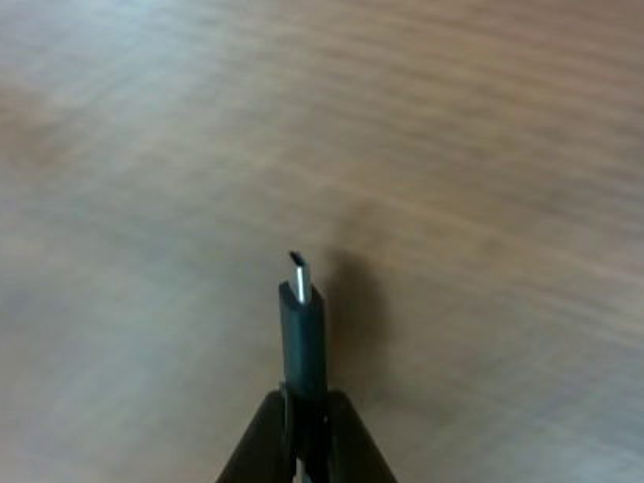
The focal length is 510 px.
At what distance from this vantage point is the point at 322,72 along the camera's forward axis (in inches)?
3.47

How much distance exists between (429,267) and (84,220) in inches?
2.82

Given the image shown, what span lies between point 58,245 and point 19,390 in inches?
1.65

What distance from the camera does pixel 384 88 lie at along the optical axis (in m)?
0.087

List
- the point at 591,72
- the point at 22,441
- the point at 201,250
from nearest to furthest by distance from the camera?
the point at 591,72
the point at 201,250
the point at 22,441

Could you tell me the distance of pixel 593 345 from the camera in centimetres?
9.2

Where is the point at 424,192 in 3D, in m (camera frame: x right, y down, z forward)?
(0.018, -0.009, 0.090)

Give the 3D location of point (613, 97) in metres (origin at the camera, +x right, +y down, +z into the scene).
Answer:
(0.046, -0.023, 0.080)

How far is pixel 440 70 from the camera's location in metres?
0.084

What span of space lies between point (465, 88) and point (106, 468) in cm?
11.9

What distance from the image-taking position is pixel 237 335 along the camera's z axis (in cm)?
10.6

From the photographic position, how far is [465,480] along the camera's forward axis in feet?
0.345

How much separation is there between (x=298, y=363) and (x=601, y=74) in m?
0.070

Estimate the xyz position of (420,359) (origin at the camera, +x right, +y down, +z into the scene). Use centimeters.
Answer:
(1.9, 2.3, 9.9)

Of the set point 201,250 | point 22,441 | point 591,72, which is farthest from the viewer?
point 22,441

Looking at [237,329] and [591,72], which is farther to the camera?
[237,329]

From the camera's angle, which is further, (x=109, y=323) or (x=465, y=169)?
(x=109, y=323)

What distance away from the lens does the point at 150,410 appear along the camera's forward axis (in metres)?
0.116

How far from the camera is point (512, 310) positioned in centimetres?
9.3

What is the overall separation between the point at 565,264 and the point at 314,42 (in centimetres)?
5.8

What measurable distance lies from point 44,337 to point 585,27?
126mm

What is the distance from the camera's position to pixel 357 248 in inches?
3.76
